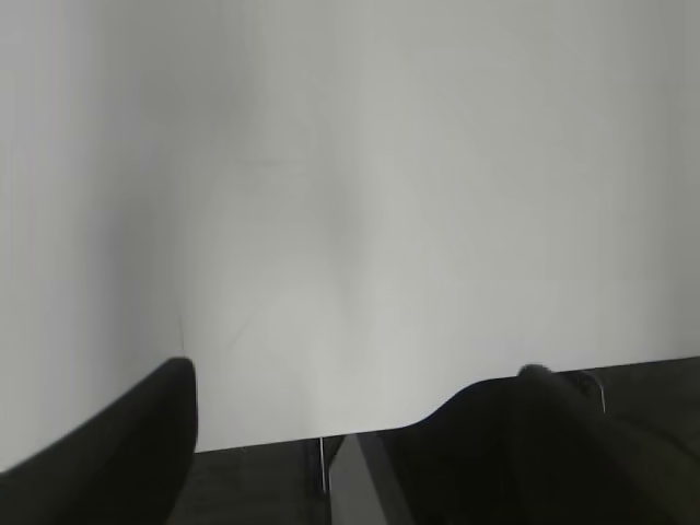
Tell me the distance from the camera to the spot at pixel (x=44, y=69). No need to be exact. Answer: About 32 cm
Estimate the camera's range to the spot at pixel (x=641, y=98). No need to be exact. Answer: About 35 cm
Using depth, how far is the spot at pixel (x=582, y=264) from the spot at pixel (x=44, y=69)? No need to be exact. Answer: About 35 cm
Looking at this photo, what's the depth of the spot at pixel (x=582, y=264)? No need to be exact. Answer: About 35 cm
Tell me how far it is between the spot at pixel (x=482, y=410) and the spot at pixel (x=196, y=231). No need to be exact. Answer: About 21 cm
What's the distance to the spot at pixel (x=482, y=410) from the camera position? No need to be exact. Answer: About 35 cm
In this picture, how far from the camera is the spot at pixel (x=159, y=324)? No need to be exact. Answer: About 33 cm
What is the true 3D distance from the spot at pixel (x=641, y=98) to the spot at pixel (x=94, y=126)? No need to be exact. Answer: About 34 cm
